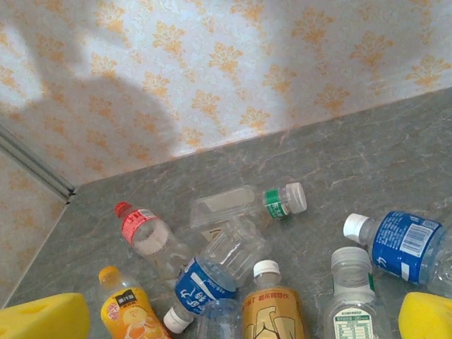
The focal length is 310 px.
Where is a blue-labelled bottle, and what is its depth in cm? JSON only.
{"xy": [411, 246], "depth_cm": 28.7}
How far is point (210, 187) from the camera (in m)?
0.568
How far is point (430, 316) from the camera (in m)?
0.080
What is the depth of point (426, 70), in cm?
46.8
